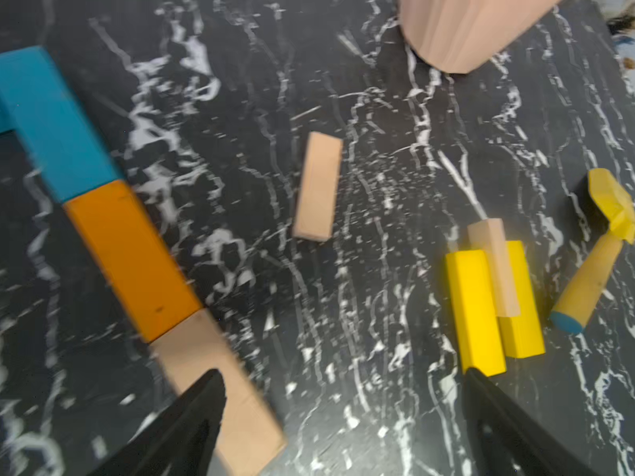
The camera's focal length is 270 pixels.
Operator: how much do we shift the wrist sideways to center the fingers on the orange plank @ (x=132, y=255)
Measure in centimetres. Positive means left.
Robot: 12.0
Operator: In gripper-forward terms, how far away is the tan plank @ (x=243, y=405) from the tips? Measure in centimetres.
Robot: 3.1
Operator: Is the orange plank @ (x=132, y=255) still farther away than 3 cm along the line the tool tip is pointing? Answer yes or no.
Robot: Yes
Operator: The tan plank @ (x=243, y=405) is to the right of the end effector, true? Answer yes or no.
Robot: No
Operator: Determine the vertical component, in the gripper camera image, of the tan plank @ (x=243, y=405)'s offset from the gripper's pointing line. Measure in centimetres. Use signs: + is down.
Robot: 6.2
